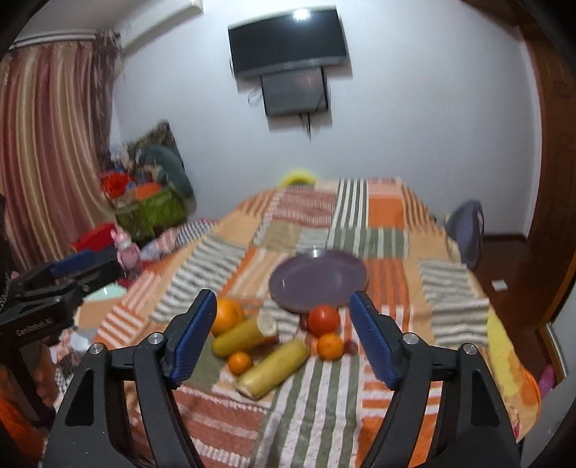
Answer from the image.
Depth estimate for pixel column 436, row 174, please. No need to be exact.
Around 119 cm

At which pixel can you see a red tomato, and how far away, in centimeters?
column 324, row 318, 29 cm

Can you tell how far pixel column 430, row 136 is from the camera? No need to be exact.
Around 108 cm

